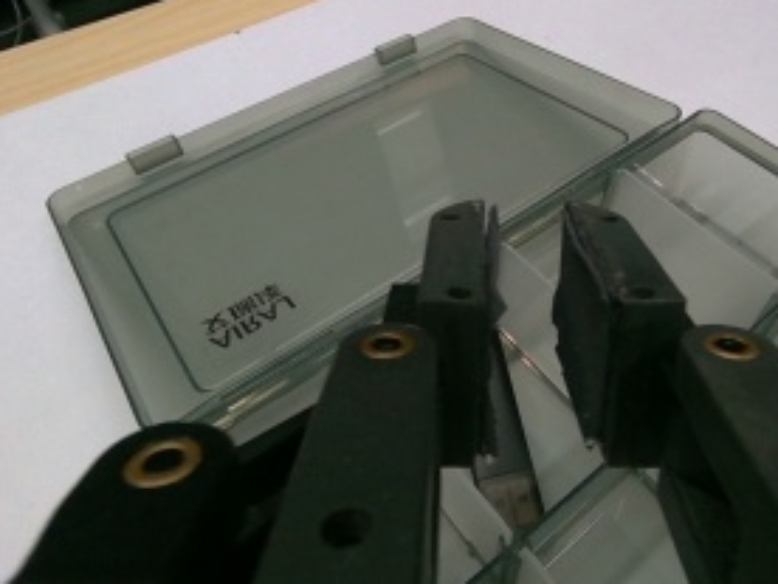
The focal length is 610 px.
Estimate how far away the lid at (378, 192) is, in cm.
22.1
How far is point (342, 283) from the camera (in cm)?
21.1
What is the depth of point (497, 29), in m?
0.289
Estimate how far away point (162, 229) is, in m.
0.223
